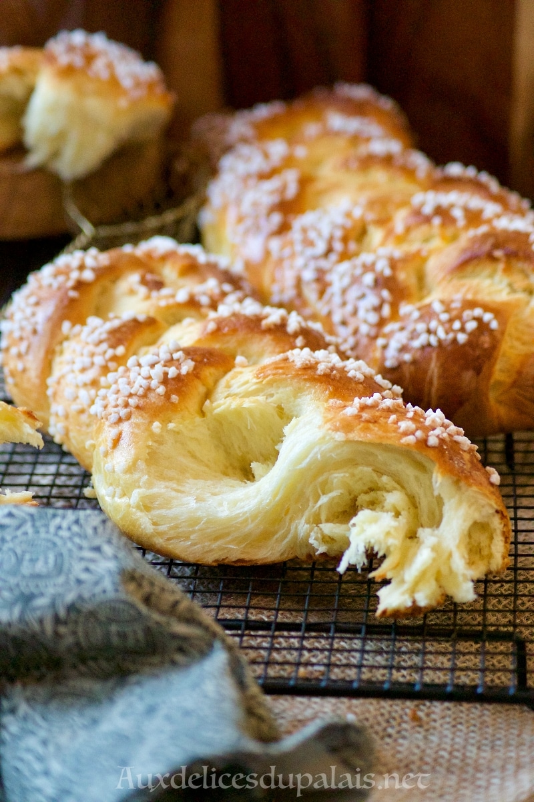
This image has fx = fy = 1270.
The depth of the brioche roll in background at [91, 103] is 26.2 inches.
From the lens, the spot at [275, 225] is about 24.8 inches away.
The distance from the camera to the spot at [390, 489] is 19.1 inches.
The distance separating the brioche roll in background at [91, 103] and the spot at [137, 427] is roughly 9.3 inches.
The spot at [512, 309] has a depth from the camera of 21.7 inches.
